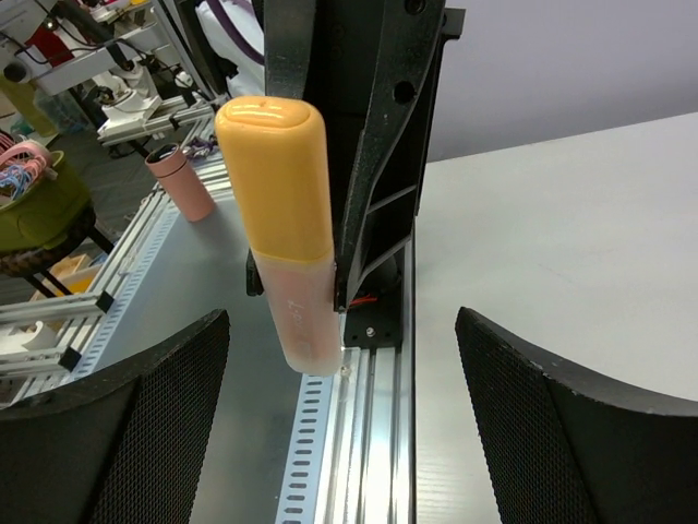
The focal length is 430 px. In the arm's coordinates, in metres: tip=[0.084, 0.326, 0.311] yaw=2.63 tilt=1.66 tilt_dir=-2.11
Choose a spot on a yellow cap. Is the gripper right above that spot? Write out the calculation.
Yellow cap: at (273, 144)
Going straight down, the gripper lands at: (341, 322)
Offset right in the picture ≈ 0.008 m (as if seen from straight overhead; perspective puts the point's pixel left of the landing spot)
Offset up in the picture ≈ -0.015 m (as if seen from straight overhead; perspective puts the point's pixel above the landing spot)
Picture right, in the arm's axes = (cos(yaw), sin(yaw)) = (cos(2.63), sin(2.63)) = (-0.872, 0.490)
Picture up, in the arm's axes = (-sin(yaw), cos(yaw)) = (-0.490, -0.872)
Move = offset right × picture right + offset up × picture up = 0.008 × (-0.872, 0.490) + (-0.015) × (-0.490, -0.872) = (0.000, 0.017) m
New position = tip + move = (0.084, 0.326) + (0.000, 0.017) = (0.084, 0.343) m
Length of the move = √(0.000² + 0.017²) = 0.017 m
Lined up (within 0.02 m)? 0.017 < 0.02, so yes
